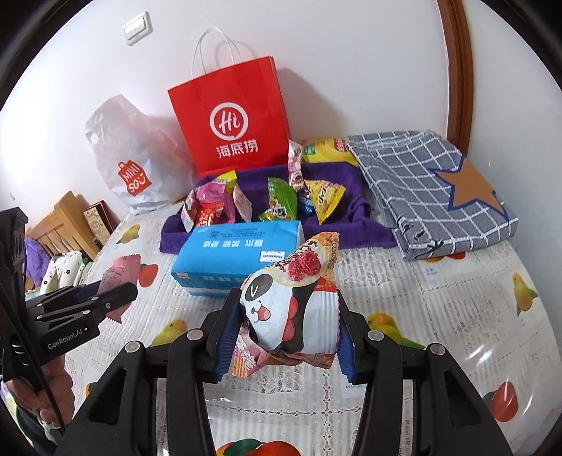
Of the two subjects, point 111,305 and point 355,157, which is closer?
point 111,305

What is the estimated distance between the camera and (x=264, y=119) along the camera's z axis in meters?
0.377

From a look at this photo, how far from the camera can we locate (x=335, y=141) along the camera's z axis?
47.0 cm

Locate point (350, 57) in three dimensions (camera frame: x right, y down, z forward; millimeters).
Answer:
(151, -418, 352)

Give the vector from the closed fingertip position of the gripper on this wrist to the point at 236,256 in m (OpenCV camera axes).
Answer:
(-0.054, -0.017, 0.103)

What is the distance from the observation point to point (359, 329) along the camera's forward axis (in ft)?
0.260

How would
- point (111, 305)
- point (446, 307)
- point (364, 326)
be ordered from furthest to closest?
point (446, 307)
point (111, 305)
point (364, 326)

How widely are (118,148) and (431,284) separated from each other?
625 mm

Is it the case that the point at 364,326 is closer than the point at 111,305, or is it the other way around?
the point at 364,326

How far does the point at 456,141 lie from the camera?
0.418m

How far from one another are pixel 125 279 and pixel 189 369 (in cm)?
16.2

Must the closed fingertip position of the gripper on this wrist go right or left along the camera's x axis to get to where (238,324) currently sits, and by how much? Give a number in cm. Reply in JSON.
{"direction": "left", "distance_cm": 2.3}

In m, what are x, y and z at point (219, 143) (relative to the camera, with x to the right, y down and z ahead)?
(-0.142, -0.206, 0.421)

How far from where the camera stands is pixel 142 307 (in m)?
0.270

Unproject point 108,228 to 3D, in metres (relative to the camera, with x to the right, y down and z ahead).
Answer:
(-0.761, -0.045, 0.699)

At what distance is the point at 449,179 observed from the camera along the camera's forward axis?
0.321 metres

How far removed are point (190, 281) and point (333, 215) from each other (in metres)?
0.228

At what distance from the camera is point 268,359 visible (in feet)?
0.327

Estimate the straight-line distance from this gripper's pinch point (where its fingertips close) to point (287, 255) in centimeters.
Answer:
9.5

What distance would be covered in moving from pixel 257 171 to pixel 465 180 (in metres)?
0.435

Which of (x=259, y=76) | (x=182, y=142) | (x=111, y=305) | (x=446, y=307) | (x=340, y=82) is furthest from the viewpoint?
(x=182, y=142)

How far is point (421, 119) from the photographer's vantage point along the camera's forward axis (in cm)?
42.9

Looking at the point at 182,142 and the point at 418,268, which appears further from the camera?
the point at 182,142

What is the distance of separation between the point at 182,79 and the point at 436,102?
662 millimetres

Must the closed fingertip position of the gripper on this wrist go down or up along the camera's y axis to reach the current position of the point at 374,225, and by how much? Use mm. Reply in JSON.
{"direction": "up", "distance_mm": 54}

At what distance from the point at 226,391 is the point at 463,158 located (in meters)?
0.573

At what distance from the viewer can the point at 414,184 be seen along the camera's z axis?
329 millimetres
